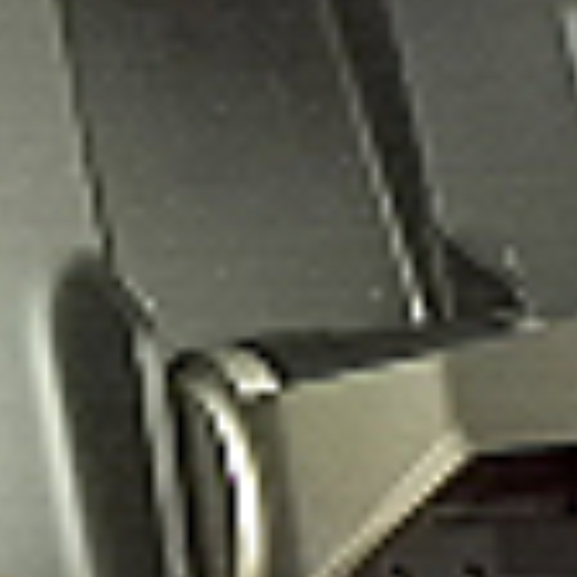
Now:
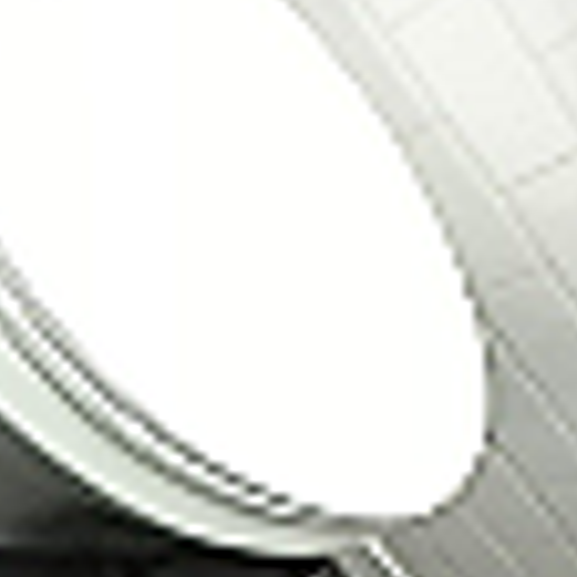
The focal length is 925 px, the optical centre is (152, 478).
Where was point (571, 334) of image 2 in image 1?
out of view
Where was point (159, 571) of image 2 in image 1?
out of view
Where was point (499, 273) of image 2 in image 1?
out of view
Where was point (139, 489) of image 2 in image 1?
out of view
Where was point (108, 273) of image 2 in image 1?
out of view
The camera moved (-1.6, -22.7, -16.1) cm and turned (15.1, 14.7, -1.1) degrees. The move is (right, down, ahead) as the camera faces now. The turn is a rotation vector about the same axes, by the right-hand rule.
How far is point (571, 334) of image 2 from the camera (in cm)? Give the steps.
In image 1: out of view, so can't triangulate
Depth ≈ 81.1 cm
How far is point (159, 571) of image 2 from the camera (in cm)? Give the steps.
In image 1: out of view, so can't triangulate
Depth ≈ 73.8 cm
